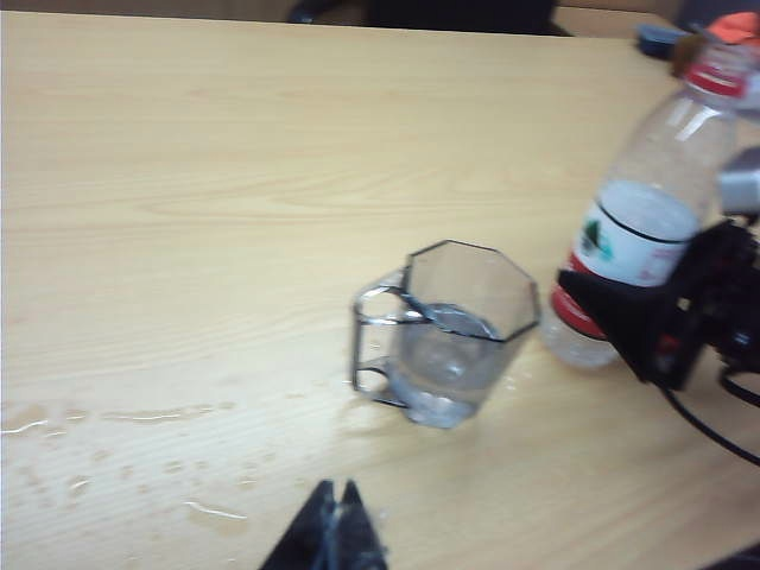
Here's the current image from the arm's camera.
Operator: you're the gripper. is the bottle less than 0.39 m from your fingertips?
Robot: yes
